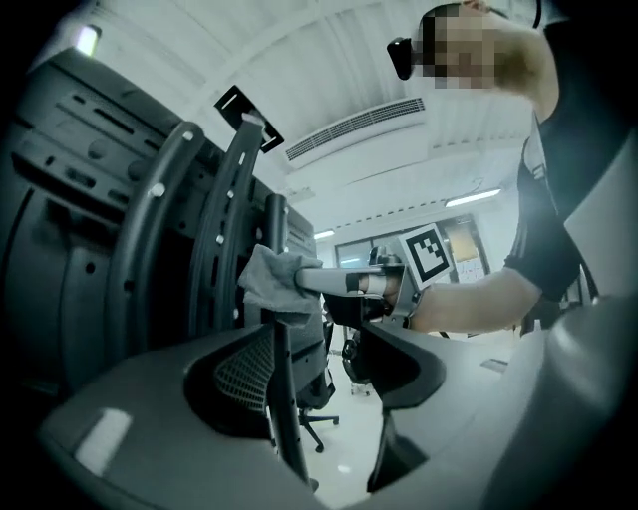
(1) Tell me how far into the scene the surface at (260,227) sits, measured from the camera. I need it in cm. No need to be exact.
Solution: 32 centimetres
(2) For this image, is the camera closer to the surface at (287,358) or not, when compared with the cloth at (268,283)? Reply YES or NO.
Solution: NO
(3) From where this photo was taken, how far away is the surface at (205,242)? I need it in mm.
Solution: 191 millimetres
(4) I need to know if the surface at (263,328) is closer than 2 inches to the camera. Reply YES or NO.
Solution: NO
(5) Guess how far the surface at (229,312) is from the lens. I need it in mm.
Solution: 199 millimetres
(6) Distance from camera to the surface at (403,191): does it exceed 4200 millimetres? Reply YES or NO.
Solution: NO
